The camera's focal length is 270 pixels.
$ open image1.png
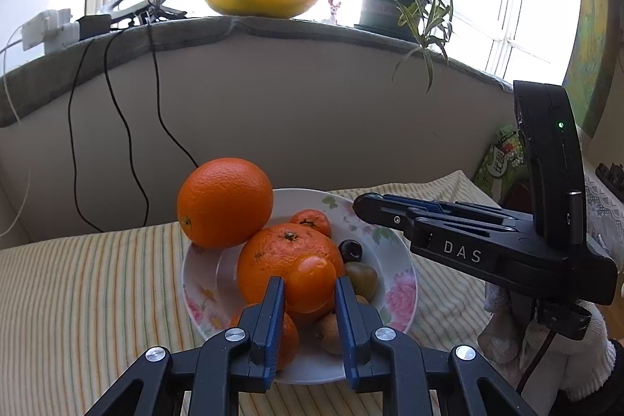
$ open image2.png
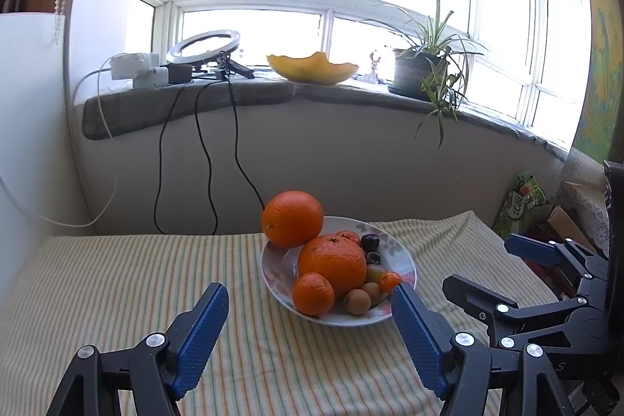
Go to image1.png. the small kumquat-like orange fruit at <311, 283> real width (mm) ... 21
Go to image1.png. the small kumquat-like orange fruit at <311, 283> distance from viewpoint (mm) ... 107
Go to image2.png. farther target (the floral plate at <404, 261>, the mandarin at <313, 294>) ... floral plate
